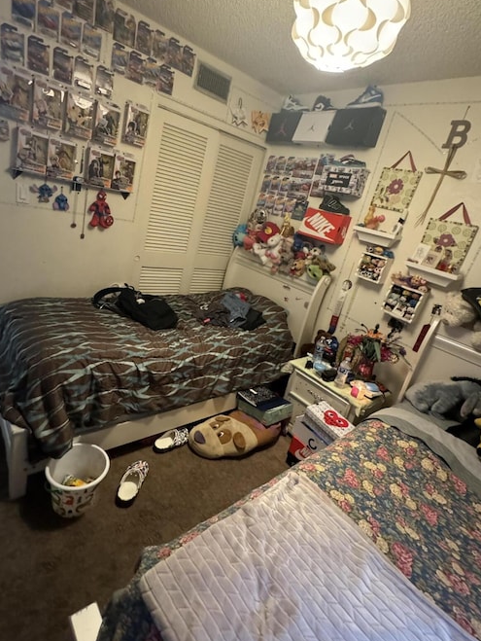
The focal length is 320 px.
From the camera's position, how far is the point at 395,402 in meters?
2.37

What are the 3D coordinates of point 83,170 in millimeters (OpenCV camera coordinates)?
(-1104, -1048, 2132)

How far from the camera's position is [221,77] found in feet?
8.22

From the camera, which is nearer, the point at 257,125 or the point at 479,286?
the point at 479,286

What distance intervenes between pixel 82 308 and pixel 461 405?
2471 millimetres

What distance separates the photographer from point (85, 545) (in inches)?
59.0

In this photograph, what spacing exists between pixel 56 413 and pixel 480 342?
2.32 meters

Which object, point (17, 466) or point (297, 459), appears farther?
point (297, 459)

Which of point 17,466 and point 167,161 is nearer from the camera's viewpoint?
point 17,466

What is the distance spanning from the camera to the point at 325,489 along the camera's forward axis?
123 centimetres

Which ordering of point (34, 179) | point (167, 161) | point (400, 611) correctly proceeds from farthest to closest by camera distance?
1. point (167, 161)
2. point (34, 179)
3. point (400, 611)

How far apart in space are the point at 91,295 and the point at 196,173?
1374mm

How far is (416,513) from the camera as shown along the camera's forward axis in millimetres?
1314

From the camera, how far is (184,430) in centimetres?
227

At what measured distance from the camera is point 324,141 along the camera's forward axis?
8.54ft

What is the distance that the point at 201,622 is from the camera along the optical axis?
28.9 inches

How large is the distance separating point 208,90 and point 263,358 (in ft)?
7.10

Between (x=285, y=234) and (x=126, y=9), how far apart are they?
195 cm

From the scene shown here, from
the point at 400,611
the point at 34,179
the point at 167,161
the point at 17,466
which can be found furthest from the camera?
the point at 167,161

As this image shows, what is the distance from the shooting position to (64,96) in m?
1.92

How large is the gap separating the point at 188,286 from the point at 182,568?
2.58 meters

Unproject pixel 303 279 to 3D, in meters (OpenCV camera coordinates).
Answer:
(0.53, -0.36, 2.83)

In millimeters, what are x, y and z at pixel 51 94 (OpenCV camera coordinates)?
(-1186, -1408, 1870)
